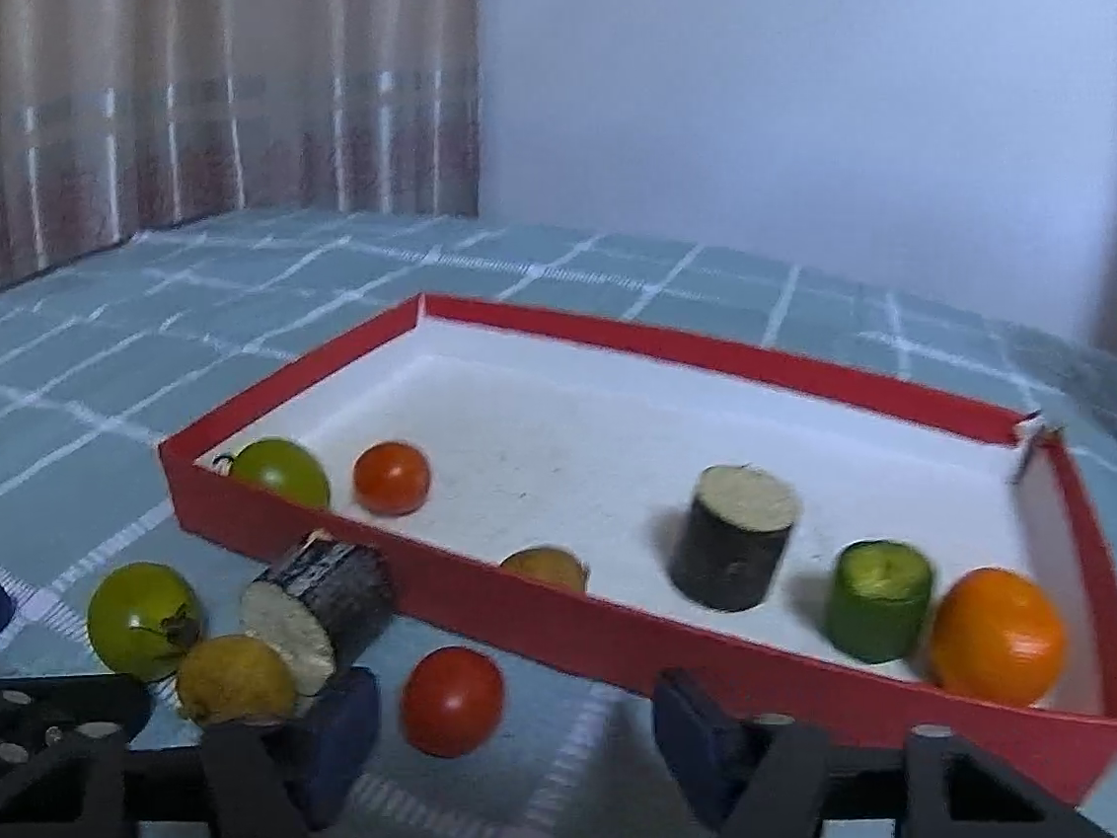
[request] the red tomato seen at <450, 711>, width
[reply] 25 mm
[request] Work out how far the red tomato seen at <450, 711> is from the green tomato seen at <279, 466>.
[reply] 109 mm
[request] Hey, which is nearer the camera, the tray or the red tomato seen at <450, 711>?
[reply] the red tomato
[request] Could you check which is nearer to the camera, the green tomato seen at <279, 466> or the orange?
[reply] the orange
